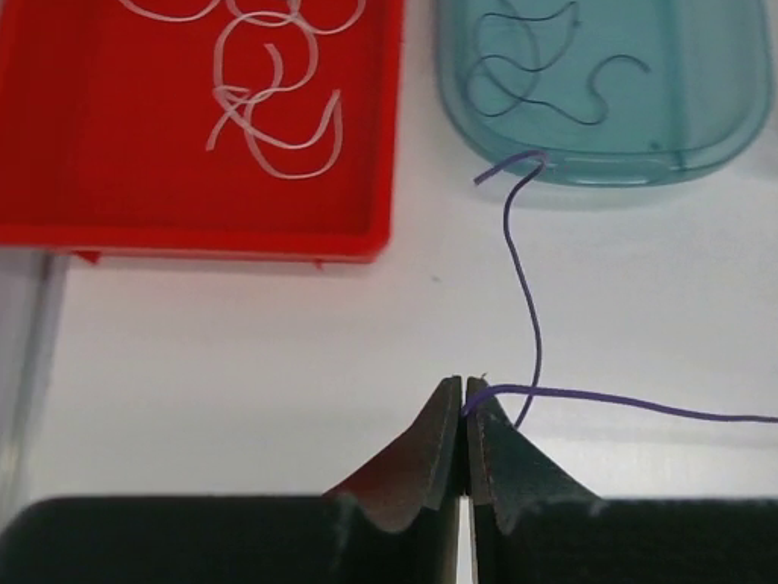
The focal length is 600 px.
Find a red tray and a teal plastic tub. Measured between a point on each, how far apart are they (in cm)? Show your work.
Red tray: pixel (100, 113), depth ~ 50.3 cm
Teal plastic tub: pixel (613, 59), depth ~ 52.6 cm
Offset across the image ~ 44.5 cm
Depth offset = 52.6 - 50.3 = 2.3 cm
Straight-line distance = sqrt(offset across the image**2 + depth offset**2) = sqrt(44.5**2 + 2.3**2) = 44.6 cm
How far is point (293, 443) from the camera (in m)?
0.450
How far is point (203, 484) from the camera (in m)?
0.443
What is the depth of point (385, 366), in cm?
46.5
